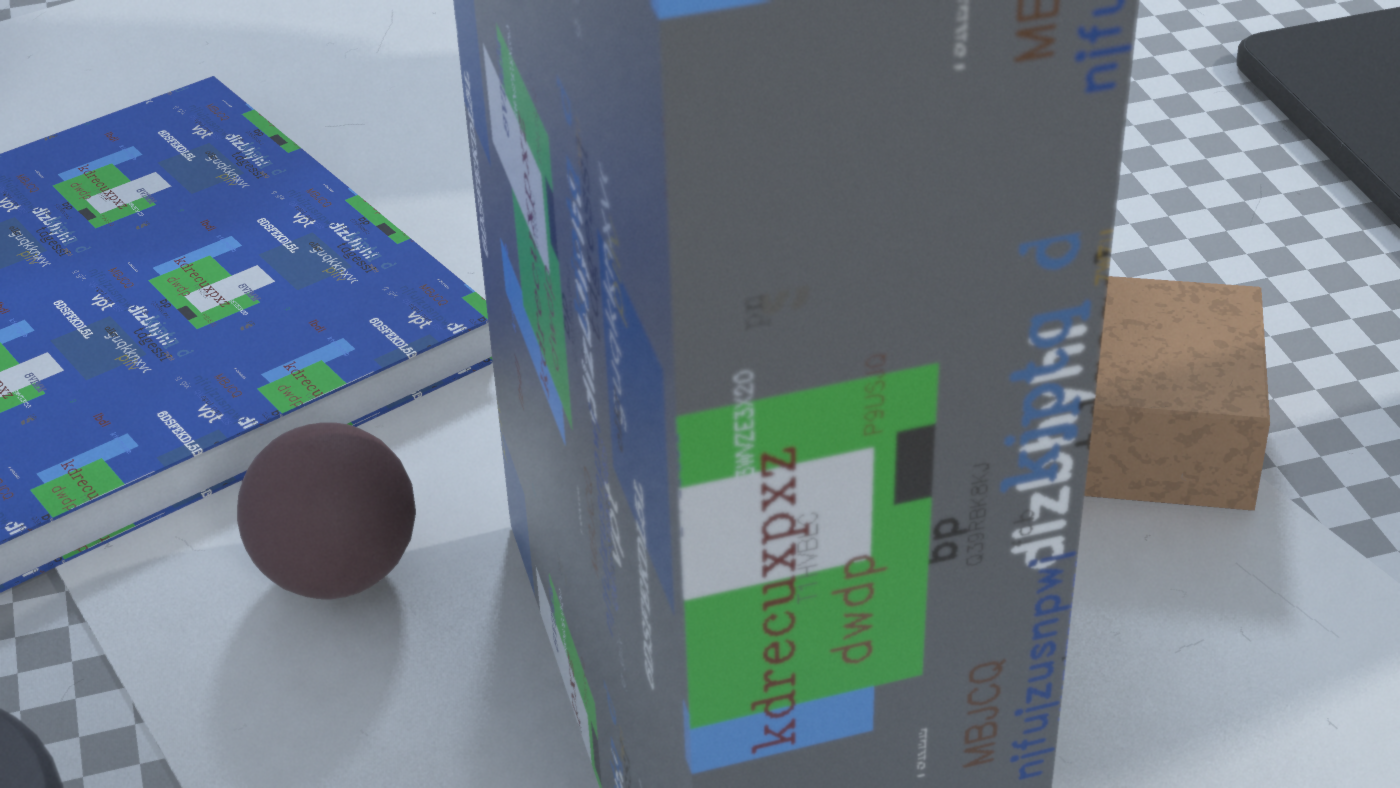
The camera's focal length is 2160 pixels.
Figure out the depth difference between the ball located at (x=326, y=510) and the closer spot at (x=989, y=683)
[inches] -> 5.0 inches
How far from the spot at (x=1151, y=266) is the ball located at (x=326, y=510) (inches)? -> 9.7 inches
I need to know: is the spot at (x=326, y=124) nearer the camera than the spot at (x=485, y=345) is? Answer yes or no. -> no
